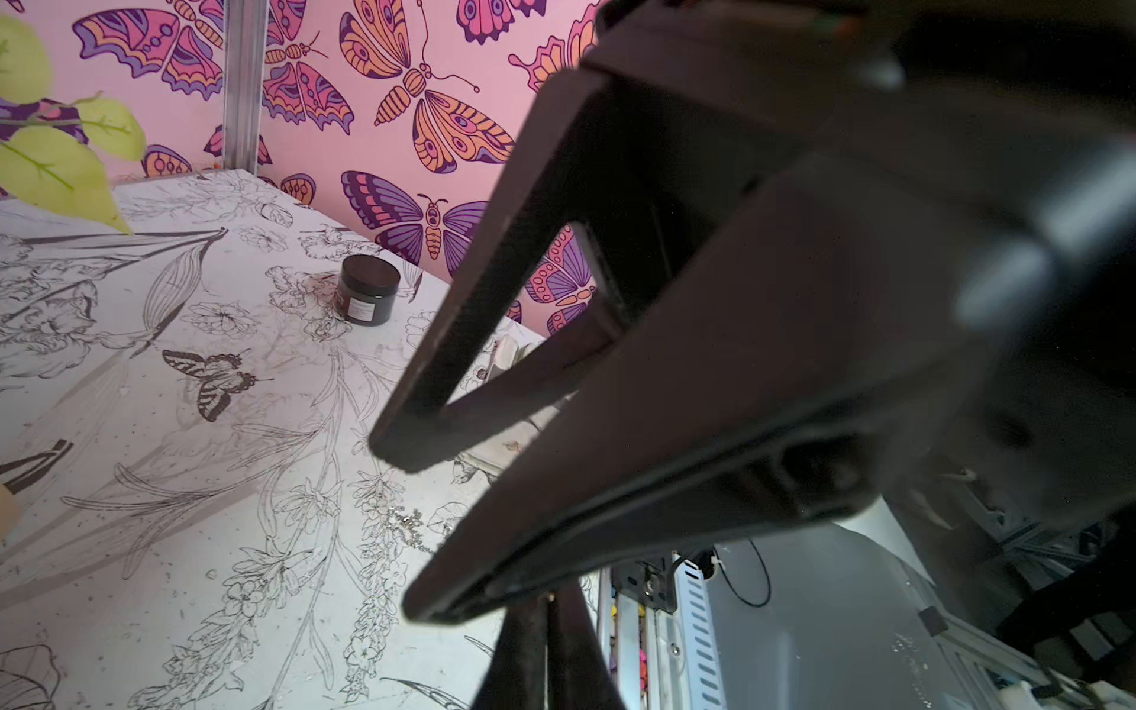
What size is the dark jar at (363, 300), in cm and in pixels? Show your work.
Physical size ≈ 8.6 cm
Edge pixels: (358, 325), (374, 256)
Size in pixels = √((374 − 358)² + (325 − 256)²) = 71 px
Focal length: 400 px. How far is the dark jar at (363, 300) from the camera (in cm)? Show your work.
Distance = focal length × physical size / size in pixels = 400 × 8.6 / 71 = 48.5 cm
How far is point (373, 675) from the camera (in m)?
0.27
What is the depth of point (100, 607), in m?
0.23
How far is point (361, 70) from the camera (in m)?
0.60
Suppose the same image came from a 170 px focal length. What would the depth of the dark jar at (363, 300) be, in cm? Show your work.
Distance = focal length × physical size / size in pixels = 170 × 8.6 / 71 = 20.6 cm
